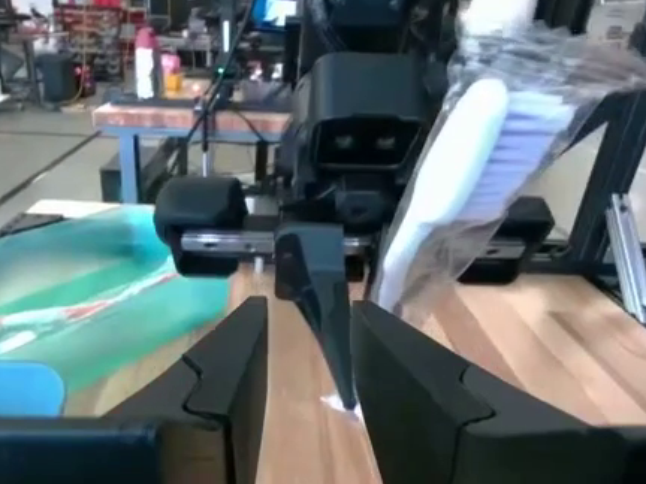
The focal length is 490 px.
Tell me the distance between the camera and point (153, 309).
[a] 25.0 centimeters [b] 41.9 centimeters

b

Less than 2.2 centimeters from the camera: is that where point (507, 471) is?
[a] Yes [b] No

b

Can you tell how much farther the camera is from point (130, 17) than from point (522, 212)?
[a] 226.8 centimeters [b] 113.2 centimeters [c] 454.4 centimeters [d] 56.5 centimeters

c

Estimate the distance between the camera and point (198, 308).
[a] 30.5 centimeters [b] 45.9 centimeters

b

